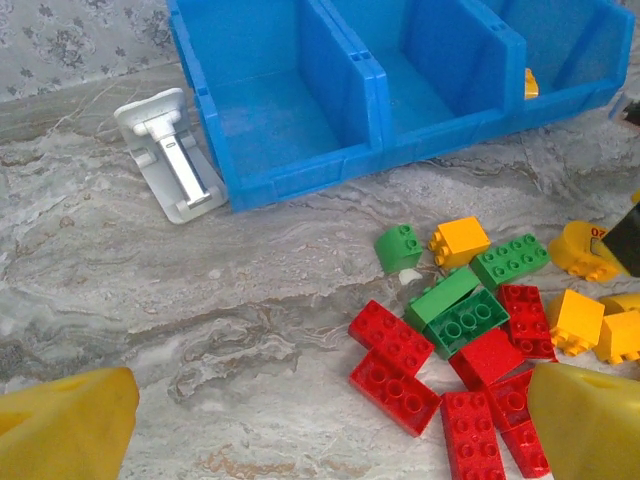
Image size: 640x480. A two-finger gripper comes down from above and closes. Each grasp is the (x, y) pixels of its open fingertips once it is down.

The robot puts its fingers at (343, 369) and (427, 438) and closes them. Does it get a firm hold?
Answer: Yes

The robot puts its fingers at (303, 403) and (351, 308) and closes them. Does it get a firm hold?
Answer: No

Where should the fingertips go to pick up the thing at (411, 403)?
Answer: [[352, 361], [433, 426]]

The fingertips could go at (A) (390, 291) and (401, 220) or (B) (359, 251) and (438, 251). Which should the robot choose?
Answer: A

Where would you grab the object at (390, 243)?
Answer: [[379, 221], [421, 284]]

